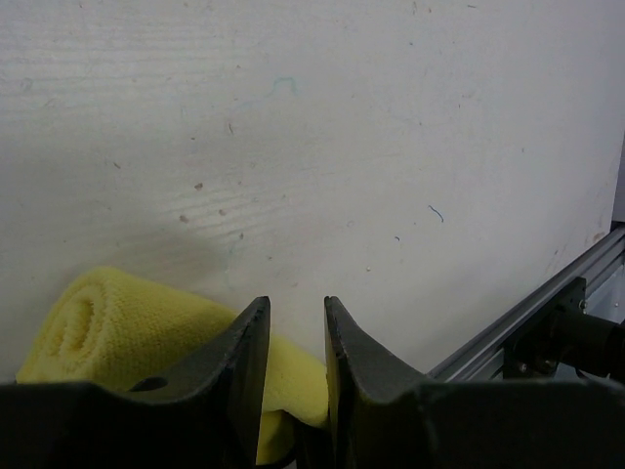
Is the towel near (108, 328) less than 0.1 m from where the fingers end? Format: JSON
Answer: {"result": true}
